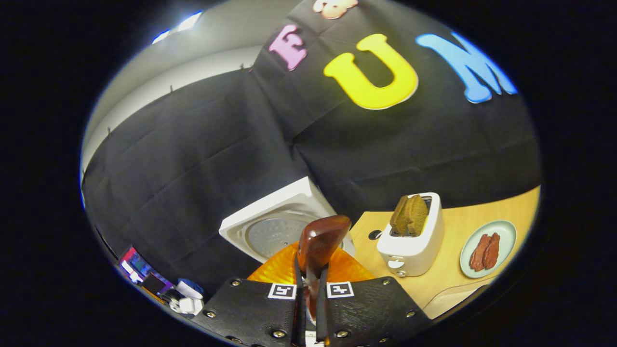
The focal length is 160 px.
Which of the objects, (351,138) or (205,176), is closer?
(351,138)

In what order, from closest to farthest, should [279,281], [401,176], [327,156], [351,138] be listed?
1. [279,281]
2. [401,176]
3. [351,138]
4. [327,156]

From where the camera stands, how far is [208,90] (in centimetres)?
75.2

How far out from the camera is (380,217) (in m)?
0.618

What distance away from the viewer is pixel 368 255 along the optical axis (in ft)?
1.494

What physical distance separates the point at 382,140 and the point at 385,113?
0.380 ft

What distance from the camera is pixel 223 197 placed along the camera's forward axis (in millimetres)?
790

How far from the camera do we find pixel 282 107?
0.729 m

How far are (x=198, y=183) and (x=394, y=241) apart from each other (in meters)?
0.927

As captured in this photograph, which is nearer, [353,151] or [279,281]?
[279,281]

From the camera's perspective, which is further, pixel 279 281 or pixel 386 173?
pixel 386 173

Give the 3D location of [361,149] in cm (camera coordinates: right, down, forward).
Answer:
(21.4, -12.5, 59.8)

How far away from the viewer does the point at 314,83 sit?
57.3 centimetres

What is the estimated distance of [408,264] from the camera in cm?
23.4

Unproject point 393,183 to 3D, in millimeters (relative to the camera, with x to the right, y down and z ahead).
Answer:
(345, 33, 564)

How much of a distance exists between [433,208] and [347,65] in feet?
1.970

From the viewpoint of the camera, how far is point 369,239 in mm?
527

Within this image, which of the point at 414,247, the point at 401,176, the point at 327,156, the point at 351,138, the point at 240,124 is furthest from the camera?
the point at 240,124

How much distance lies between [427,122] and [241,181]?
951mm

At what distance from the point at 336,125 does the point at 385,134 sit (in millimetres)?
221

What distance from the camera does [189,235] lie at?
620mm

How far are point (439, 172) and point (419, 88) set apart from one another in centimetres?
31.6

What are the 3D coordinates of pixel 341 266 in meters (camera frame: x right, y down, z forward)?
(0.024, 0.075, 0.094)
